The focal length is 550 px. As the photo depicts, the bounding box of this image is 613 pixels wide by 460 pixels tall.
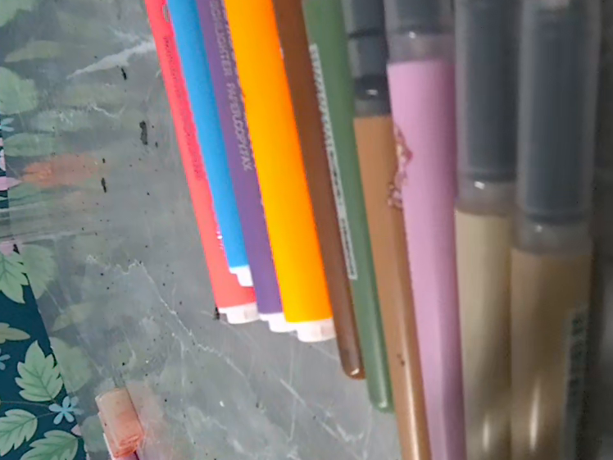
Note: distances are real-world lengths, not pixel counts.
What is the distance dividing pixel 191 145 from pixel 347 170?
7.2 cm

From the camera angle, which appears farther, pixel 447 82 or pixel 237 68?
pixel 237 68

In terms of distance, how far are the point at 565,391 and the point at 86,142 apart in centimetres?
33.5

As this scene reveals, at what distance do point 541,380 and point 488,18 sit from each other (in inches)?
1.97

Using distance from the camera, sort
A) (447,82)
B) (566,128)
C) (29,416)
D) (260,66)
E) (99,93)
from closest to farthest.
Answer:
(566,128) < (447,82) < (260,66) < (99,93) < (29,416)

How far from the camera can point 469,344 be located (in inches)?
3.47

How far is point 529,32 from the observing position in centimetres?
6.9

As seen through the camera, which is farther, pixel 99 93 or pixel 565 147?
pixel 99 93

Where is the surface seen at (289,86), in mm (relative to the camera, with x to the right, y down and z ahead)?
(-2, -28, 123)

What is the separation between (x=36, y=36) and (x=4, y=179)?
1.632ft

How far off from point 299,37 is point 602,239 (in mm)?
72

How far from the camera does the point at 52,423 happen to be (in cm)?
87.9

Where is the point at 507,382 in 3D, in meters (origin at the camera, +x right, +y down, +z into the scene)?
(0.032, 0.023, 0.083)

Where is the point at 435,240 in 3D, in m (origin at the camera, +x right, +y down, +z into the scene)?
(0.023, 0.002, 0.094)

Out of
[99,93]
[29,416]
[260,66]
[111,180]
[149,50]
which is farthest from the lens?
[29,416]

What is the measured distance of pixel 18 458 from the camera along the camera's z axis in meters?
0.853

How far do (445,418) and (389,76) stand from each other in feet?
0.192

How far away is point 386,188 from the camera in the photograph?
0.335 feet

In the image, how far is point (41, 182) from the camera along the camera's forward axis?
0.554 meters

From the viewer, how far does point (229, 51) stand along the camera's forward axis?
139 millimetres

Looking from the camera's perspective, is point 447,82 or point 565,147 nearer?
point 565,147

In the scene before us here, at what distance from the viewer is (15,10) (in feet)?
1.489

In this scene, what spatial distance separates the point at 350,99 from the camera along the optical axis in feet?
0.353
